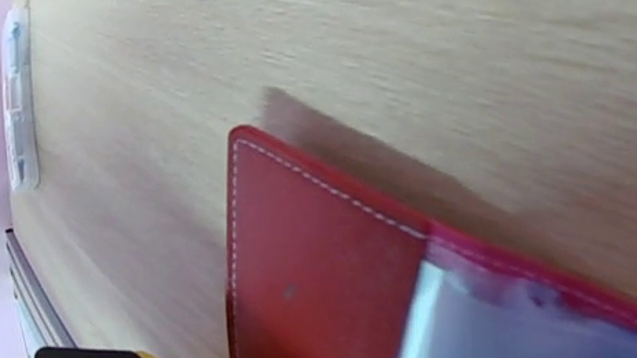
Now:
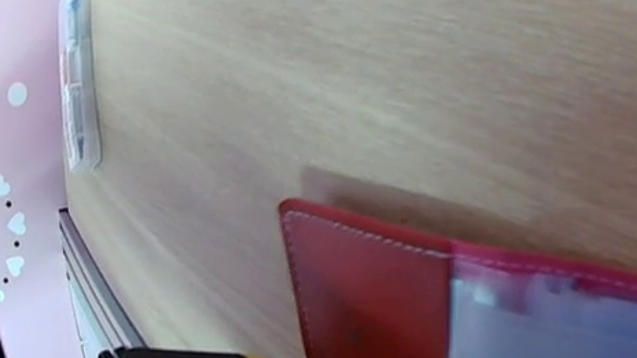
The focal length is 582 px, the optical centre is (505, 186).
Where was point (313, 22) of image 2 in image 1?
[196, 58]
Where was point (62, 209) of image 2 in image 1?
[8, 229]
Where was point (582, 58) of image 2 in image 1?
[386, 86]
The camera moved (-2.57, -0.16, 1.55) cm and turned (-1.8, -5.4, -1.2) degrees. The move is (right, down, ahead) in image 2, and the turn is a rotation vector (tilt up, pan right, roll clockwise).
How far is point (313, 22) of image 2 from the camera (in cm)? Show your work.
Match in image 1: (196, 58)
Lens distortion: too large to triangulate
Depth by eye ≈ 13.8 cm
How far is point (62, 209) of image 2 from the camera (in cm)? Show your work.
Match in image 1: (8, 229)
Lens distortion: too large to triangulate
Depth by eye ≈ 44.0 cm
